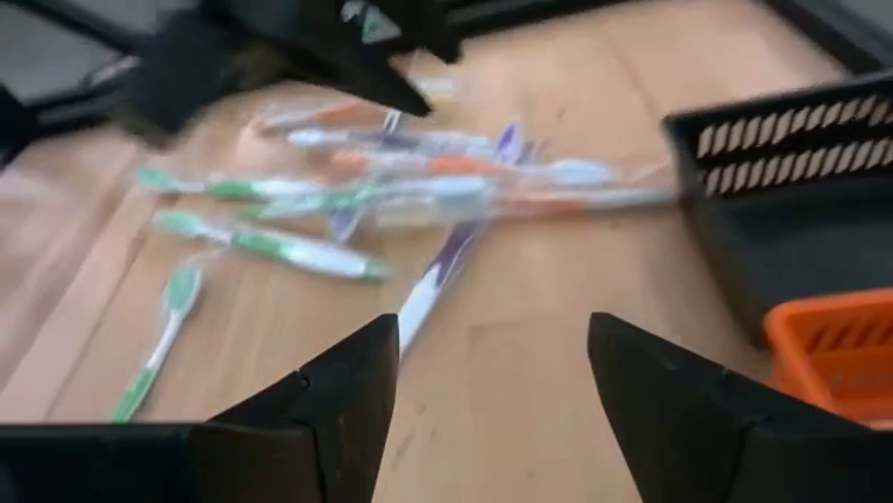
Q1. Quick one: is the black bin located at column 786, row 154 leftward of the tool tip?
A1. No.

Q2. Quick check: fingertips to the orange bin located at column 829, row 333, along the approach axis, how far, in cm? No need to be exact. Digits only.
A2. 3

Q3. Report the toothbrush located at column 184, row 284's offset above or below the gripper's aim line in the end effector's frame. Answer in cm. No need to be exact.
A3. 6 down

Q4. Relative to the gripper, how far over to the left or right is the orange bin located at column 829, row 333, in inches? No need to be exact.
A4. 4 to the right

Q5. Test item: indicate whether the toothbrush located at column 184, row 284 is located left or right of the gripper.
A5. left

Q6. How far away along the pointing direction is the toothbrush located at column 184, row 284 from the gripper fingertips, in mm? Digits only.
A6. 161

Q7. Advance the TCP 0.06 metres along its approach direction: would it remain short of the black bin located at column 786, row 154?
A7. Yes.

